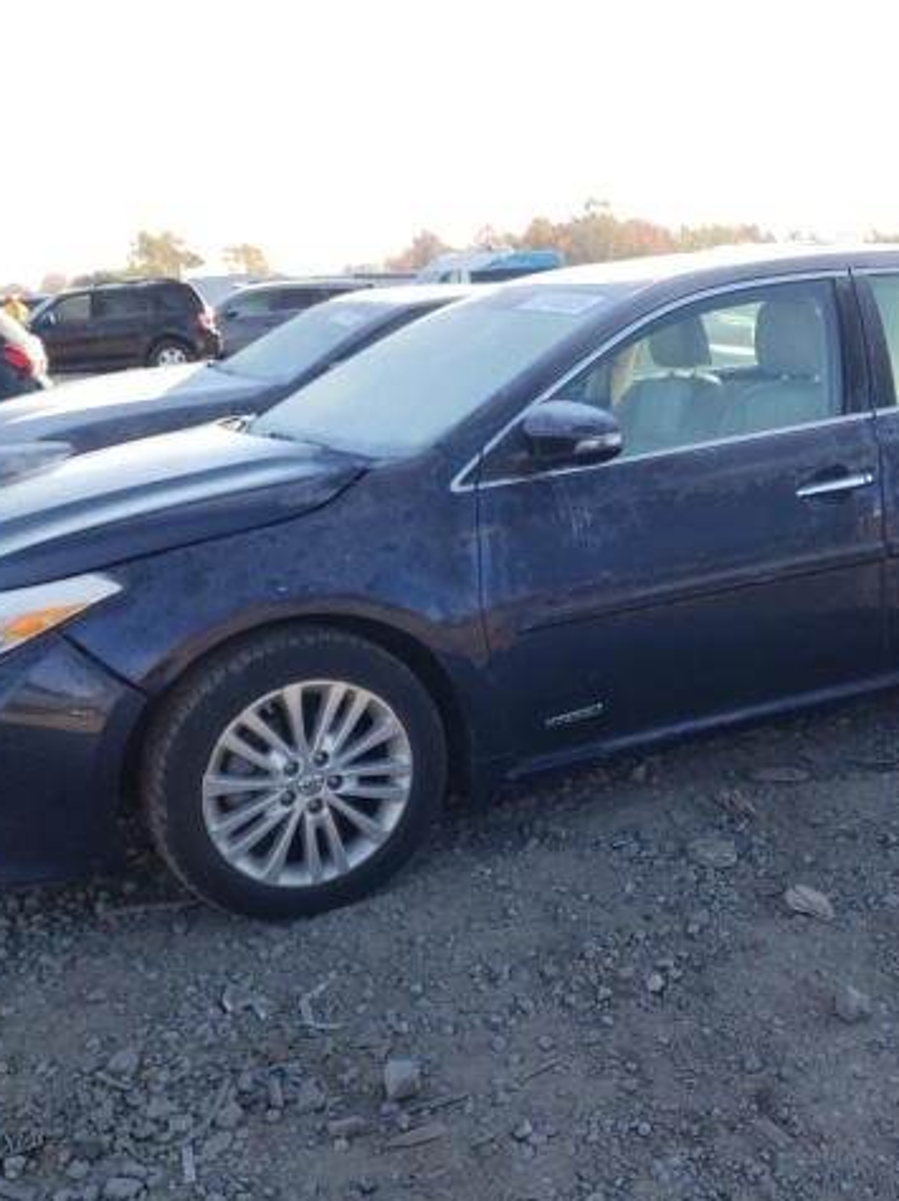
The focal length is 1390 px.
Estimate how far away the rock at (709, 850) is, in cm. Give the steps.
Opposite edges: (689, 852), (738, 852)
Real span ≈ 12.9 cm
Apparent span = 738 - 689 = 49 px
Depth = focal length × real span / apparent span = 1390 × 12.9 / 49 = 365.9 cm
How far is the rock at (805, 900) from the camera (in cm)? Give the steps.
Opposite edges: (782, 895), (834, 909)
Real span ≈ 13.2 cm
Apparent span = √((834 - 782)² + (909 - 895)²) = 54 px
Depth = focal length × real span / apparent span = 1390 × 13.2 / 54 = 339.8 cm
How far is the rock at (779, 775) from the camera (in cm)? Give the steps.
Opposite edges: (750, 775), (808, 775)
Real span ≈ 17.3 cm
Apparent span = 808 - 750 = 58 px
Depth = focal length × real span / apparent span = 1390 × 17.3 / 58 = 414.6 cm
